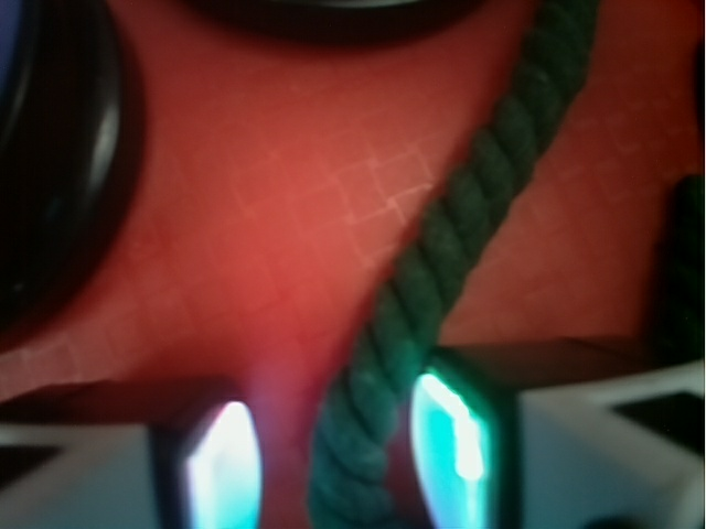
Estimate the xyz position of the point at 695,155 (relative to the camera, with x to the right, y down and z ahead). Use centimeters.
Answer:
(9.6, -3.0, 8.6)

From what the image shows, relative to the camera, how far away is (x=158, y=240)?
2.88 inches

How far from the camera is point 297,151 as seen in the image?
0.253ft

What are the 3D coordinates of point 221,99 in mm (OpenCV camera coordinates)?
(-24, -36, 76)

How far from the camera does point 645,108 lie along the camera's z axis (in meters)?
0.085

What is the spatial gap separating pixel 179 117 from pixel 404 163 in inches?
1.93

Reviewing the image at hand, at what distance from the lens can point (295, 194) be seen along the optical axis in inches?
3.01

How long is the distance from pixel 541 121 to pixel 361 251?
1.92 inches

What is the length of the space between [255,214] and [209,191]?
11mm

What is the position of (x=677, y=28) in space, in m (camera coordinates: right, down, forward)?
(0.101, -0.071, 0.089)

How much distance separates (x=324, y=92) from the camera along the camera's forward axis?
7.8cm

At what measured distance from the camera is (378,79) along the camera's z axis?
0.262 feet

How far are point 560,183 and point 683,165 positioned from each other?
0.040m

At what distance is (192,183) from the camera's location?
0.244 ft

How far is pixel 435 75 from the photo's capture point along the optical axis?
82 mm

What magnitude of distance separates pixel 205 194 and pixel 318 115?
29 mm

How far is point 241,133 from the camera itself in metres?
0.076
